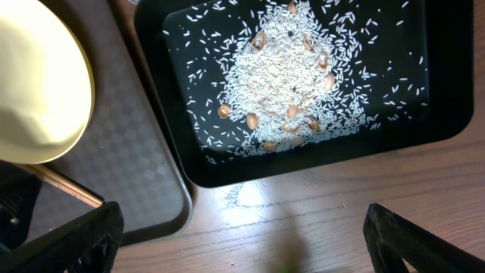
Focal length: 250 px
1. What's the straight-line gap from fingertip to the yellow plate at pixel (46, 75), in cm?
29.2 centimeters
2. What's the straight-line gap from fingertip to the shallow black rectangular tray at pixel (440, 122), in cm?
25.0 centimeters
